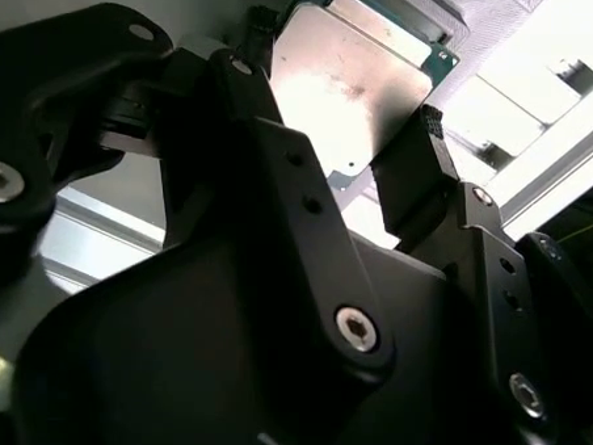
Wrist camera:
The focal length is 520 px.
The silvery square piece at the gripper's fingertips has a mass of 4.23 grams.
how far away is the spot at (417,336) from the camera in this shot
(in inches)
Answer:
Approx. 3.4 in.
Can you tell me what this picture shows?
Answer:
A black robotic gripper with bolted joints is holding a square, silvery metal-topped piece with a green edge, above a bright, pale background.
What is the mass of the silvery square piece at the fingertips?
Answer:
4.23 grams
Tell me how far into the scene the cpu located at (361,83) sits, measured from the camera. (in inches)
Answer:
Approx. 5.6 in.
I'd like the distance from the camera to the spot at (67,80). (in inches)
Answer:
Approx. 3.3 in.
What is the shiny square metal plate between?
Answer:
The shiny metal plate is between the tips of the black gripper's fingers.
